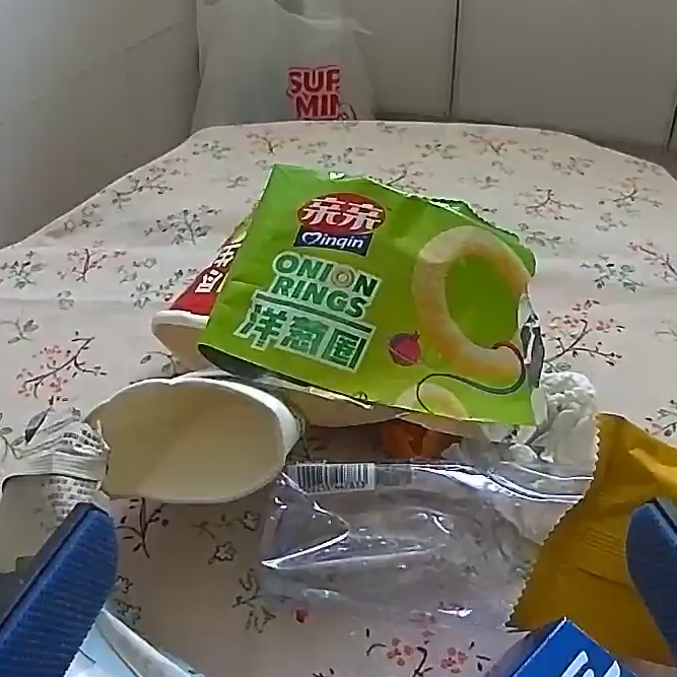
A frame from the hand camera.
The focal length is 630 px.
Give me the range from the camera to the green snack bag.
Answer: 24.5 centimeters
Give me the depth of the white paper cup at pixel [190, 435].
Answer: 21.4 centimeters
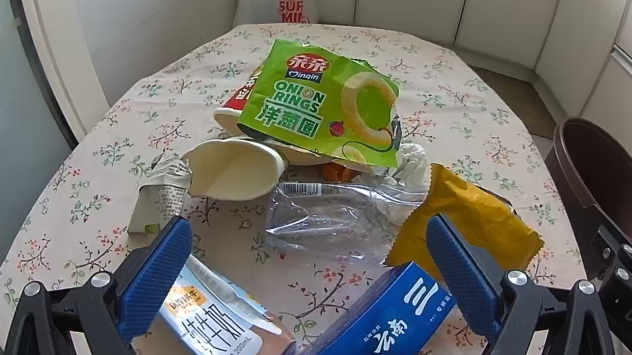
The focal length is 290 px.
Give me the range from the camera to the green snack bag.
Answer: 23.3 centimeters
